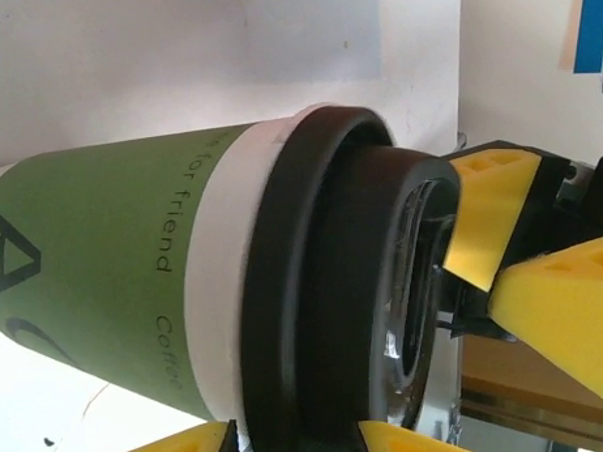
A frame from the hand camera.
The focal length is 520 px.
[request] What is the depth value of the point at x=367, y=25, in inches?
[reply] 15.6
[request] What is the depth value of the point at x=471, y=213, in inches?
[reply] 7.6
[request] What is the depth value of the point at x=205, y=431, in inches?
[reply] 3.3
[request] What is the depth value of the point at x=118, y=165, in inches?
[reply] 4.7
[request] What is the depth value of the point at x=149, y=37, in inches?
[reply] 8.3
